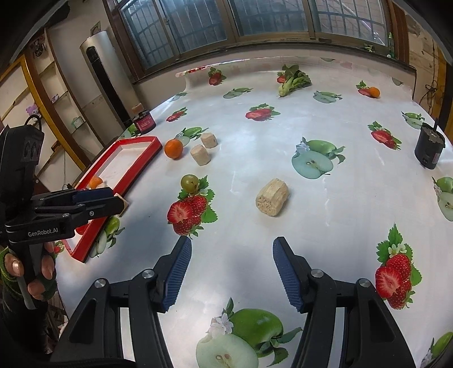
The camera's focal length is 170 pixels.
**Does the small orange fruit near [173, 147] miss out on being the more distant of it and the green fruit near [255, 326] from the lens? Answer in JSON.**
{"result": "no"}

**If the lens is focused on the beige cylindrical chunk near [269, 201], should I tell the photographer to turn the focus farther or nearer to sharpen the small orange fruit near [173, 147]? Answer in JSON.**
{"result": "farther"}

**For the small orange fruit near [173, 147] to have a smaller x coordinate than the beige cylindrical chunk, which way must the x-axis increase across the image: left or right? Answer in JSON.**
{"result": "right"}

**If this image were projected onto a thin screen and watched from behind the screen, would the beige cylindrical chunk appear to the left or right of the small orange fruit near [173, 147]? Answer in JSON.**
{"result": "left"}

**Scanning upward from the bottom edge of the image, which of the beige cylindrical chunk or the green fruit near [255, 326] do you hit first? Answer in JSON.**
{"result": "the green fruit"}

